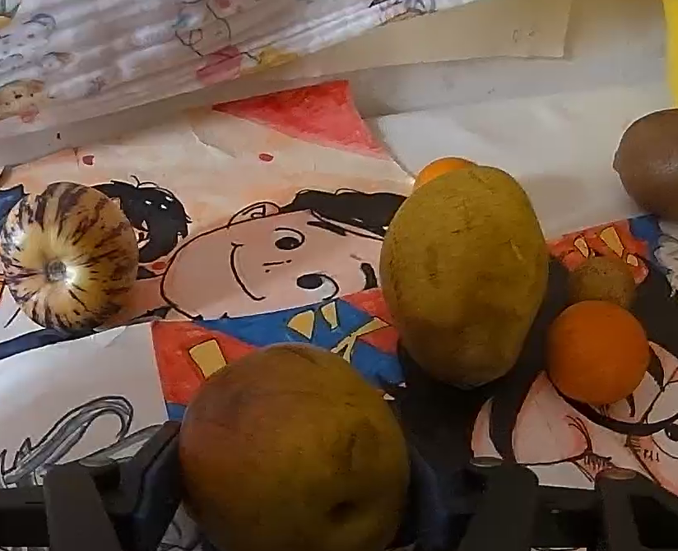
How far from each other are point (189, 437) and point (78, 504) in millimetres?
37

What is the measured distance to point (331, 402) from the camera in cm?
10.9

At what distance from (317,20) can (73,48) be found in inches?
4.69

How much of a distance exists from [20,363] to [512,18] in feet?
1.075

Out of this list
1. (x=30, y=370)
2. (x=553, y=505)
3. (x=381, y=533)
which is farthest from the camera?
(x=30, y=370)

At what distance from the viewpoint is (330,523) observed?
0.103 meters

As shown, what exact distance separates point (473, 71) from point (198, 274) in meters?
0.223

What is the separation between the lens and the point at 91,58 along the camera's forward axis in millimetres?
247

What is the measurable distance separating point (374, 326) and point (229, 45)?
6.22 inches

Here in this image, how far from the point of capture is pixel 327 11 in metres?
0.288

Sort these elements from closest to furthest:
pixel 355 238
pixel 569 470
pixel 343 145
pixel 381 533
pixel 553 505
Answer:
pixel 553 505 → pixel 381 533 → pixel 569 470 → pixel 355 238 → pixel 343 145

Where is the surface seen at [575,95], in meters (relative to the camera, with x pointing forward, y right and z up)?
(0.378, 0.159, 0.119)

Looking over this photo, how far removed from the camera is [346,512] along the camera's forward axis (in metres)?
0.104

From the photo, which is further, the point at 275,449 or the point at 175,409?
the point at 175,409

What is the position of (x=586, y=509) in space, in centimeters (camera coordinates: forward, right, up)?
(8.6, 3.9, -3.6)

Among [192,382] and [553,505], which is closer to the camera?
[553,505]

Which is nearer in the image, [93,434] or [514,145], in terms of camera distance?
[93,434]

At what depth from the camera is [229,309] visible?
0.720 feet

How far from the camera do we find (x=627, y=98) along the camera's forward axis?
1.227ft

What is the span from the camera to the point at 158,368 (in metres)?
0.185

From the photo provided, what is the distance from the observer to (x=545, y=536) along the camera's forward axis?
87 millimetres

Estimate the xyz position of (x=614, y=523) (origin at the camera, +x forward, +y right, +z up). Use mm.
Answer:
(74, 38, -34)

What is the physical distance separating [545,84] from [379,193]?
0.567 feet
